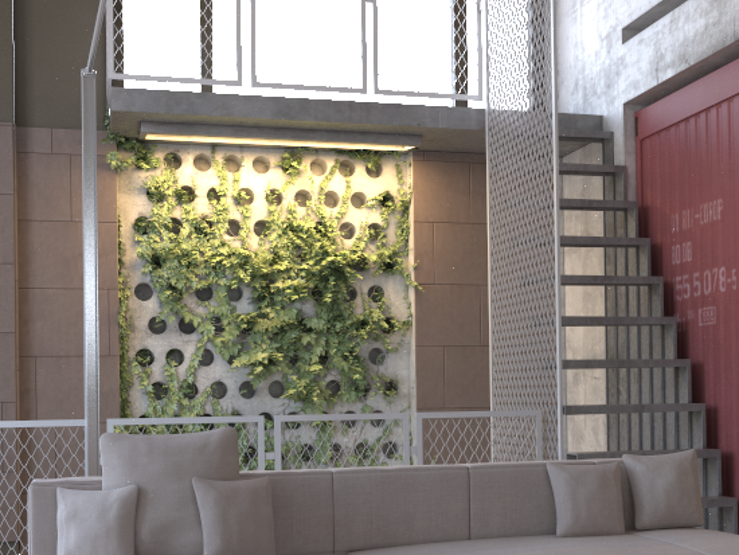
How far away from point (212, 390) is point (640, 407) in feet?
11.9

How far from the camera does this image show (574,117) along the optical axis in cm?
908

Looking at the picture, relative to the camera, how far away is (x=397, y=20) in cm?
992

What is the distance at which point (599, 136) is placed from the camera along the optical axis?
8918 millimetres

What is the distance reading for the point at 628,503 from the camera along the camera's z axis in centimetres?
536

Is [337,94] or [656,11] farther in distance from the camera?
[337,94]

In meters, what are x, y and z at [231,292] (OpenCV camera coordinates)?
(-1.10, 0.13, 9.55)

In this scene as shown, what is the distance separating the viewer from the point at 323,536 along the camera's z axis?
5.03 meters

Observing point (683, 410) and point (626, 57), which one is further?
point (626, 57)

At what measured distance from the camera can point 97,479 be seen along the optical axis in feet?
16.1

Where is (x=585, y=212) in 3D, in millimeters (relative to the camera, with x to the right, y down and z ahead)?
(1730, -515, 9431)

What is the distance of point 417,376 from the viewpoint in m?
9.44

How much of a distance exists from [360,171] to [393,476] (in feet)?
16.0

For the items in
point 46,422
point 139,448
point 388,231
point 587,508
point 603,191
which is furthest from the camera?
point 388,231

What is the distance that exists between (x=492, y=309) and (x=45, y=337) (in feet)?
10.9

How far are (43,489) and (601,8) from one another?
6144mm

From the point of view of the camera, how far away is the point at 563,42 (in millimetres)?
9953

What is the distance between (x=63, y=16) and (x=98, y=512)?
5489 mm

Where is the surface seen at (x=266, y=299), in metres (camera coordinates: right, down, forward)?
(-0.80, 0.18, 9.36)

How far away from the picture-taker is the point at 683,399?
7.76m

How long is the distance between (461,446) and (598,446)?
1121 mm

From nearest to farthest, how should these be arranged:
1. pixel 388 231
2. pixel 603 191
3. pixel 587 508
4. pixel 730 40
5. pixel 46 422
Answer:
pixel 587 508, pixel 46 422, pixel 730 40, pixel 603 191, pixel 388 231
